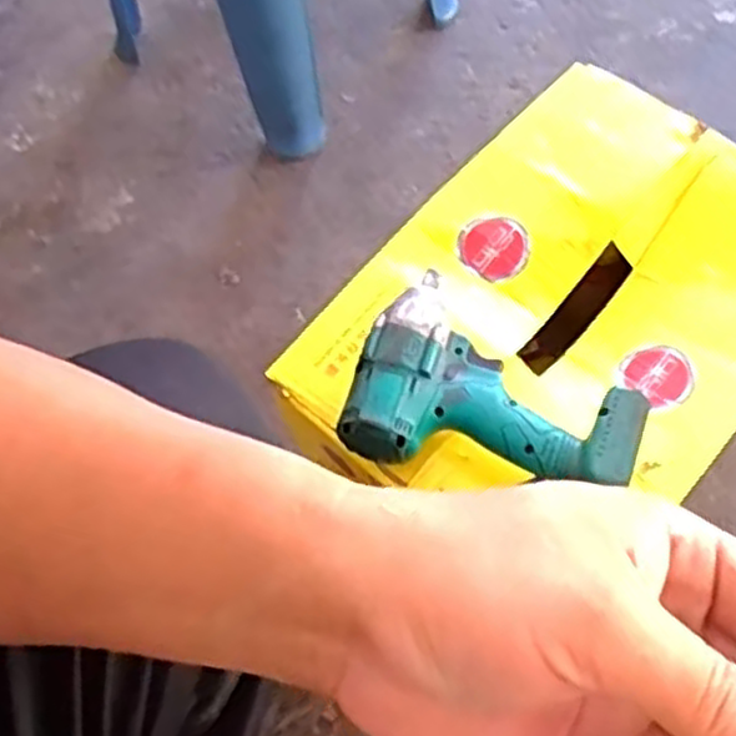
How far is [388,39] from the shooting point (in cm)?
103.0

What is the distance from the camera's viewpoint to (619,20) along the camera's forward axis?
1.019 meters

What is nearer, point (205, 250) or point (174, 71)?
point (205, 250)

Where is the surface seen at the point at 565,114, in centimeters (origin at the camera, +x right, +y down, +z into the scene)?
(16.3, -21.0, 71.0)

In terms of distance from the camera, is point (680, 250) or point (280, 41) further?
point (280, 41)

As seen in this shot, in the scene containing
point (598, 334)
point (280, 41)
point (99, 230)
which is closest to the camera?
point (598, 334)

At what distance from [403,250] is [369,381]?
5.88 inches

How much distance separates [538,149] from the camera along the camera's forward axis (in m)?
0.704

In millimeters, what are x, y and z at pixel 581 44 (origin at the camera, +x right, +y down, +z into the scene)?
(250, -379, 1000)

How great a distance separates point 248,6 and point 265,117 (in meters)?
0.127

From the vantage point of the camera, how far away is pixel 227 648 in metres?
0.251

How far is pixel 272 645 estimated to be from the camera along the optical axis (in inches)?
9.54

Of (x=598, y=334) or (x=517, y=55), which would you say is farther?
(x=517, y=55)

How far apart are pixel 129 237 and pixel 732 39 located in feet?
2.364

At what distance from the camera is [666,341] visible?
0.657m

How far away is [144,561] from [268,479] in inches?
1.62

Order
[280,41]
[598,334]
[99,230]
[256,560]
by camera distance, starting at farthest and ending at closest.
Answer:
[99,230], [280,41], [598,334], [256,560]

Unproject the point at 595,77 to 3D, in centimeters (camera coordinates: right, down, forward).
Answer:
(19.2, -24.5, 72.2)

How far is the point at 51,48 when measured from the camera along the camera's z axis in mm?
1103

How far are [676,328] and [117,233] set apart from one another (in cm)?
59.2

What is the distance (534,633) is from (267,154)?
84.3 centimetres

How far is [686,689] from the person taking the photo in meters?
0.204

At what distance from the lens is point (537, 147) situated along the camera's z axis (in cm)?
70.5
